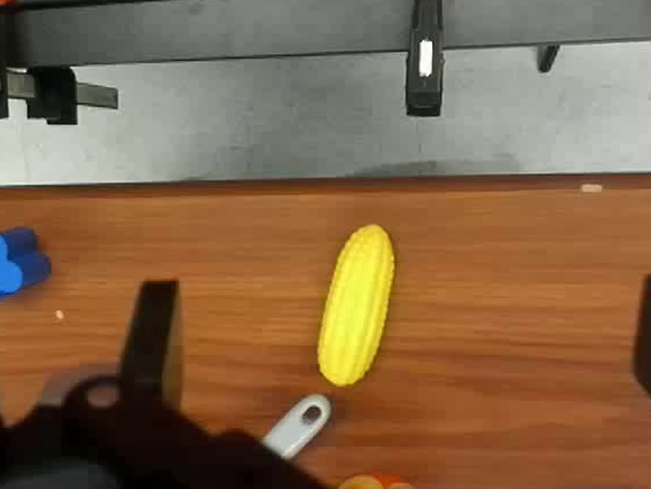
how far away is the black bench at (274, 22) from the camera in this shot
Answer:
Maybe 51 centimetres.
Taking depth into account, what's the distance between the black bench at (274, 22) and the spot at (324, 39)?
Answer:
Around 3 centimetres, point to point.
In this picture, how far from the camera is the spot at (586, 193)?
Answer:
About 47 centimetres from the camera.
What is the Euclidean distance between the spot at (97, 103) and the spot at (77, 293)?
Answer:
Estimated: 22 centimetres.
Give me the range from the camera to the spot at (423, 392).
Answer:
49 centimetres or so.
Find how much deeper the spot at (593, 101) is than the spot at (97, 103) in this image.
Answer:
Estimated 53 centimetres.
